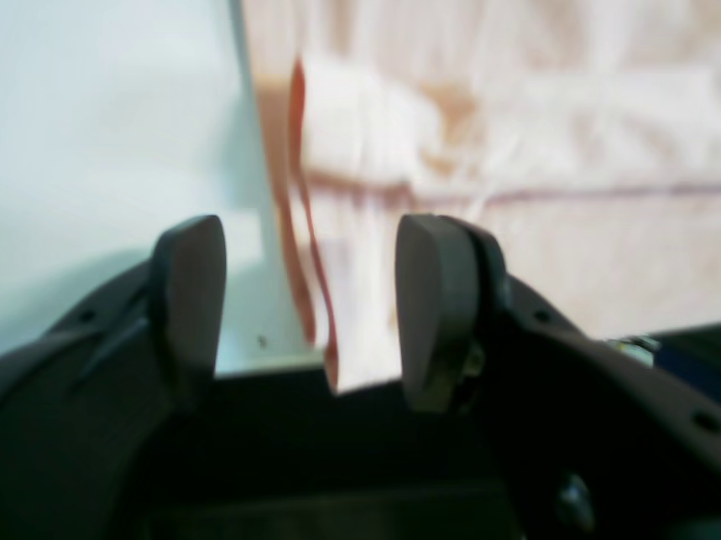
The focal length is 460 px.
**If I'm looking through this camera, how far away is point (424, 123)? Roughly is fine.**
Roughly 6 inches from the viewpoint.

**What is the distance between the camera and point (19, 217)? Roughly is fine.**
Somewhere near 5 inches.

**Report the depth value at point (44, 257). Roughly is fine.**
6 inches or so.

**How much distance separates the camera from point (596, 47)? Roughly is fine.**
Point (596, 47) sits about 6 inches away.

